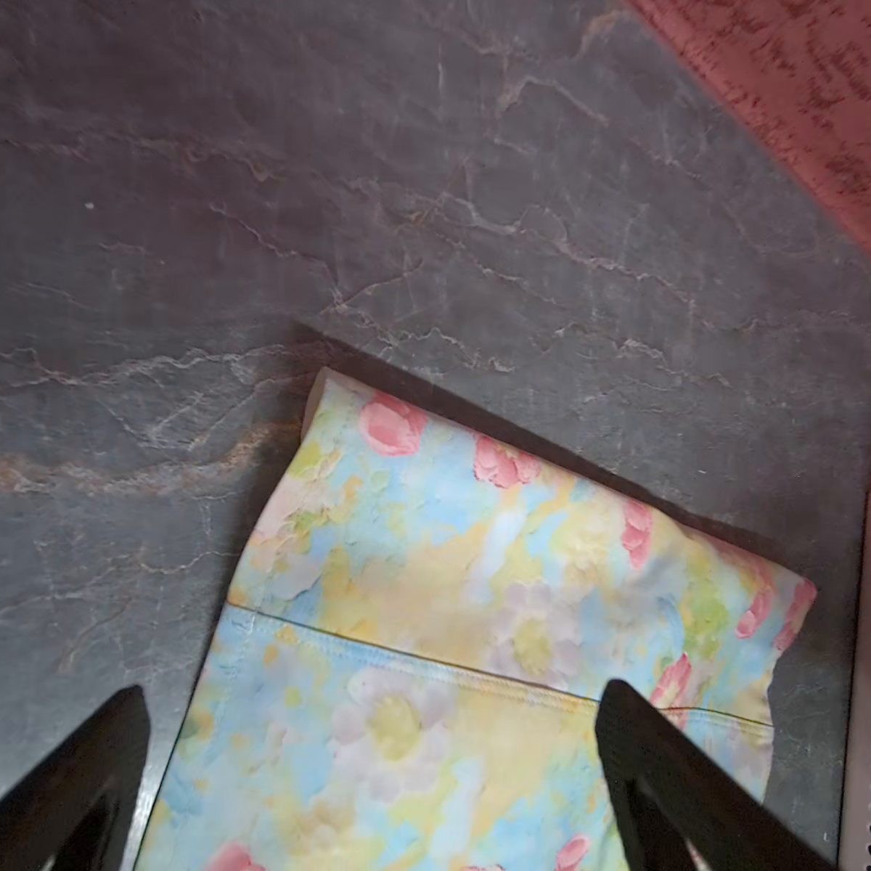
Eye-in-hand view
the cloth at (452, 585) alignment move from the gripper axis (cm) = right 3.5; down 6.4
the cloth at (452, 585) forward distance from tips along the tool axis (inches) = 3.9
